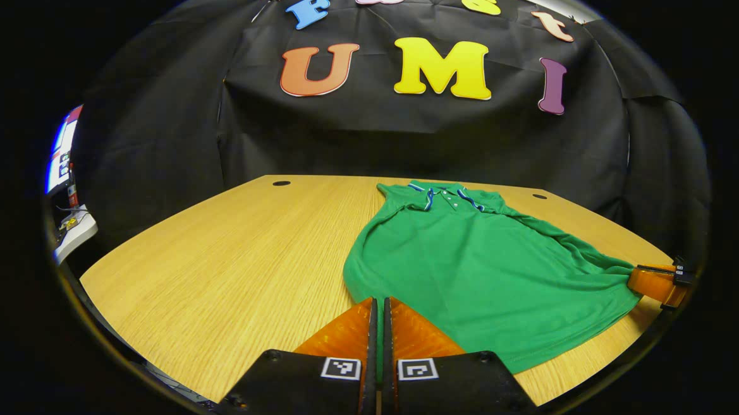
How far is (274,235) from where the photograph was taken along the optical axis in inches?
11.01

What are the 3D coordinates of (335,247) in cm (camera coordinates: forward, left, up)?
(26.1, 4.5, -6.0)

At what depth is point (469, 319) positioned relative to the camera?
13.6cm

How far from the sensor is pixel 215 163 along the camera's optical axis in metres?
0.670

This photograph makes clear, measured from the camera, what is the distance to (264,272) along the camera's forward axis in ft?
0.649

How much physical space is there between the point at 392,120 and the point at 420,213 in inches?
18.23

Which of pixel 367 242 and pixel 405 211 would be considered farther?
pixel 405 211

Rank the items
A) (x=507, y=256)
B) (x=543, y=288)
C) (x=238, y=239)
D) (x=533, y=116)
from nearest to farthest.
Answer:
1. (x=543, y=288)
2. (x=507, y=256)
3. (x=238, y=239)
4. (x=533, y=116)

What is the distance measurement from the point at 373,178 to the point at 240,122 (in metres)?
0.629

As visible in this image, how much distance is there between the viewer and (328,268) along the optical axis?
21.7cm

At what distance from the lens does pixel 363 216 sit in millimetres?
361

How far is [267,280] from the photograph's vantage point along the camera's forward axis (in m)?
0.186

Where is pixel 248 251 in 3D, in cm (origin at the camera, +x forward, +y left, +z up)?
(23.4, 16.6, -6.5)

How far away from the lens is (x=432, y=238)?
0.278 m

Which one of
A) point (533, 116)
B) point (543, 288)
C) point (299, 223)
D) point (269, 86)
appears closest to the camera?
point (543, 288)

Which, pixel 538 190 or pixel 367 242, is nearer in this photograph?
pixel 367 242

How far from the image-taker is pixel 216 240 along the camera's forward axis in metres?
0.248

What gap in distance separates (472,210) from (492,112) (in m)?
0.488

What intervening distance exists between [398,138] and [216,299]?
2.302 feet

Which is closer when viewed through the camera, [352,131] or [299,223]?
[299,223]

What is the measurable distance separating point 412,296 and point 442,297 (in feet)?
0.098

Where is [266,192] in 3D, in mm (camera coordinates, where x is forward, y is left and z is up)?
(497, 278, 49)

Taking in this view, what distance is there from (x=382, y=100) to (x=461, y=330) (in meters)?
0.746
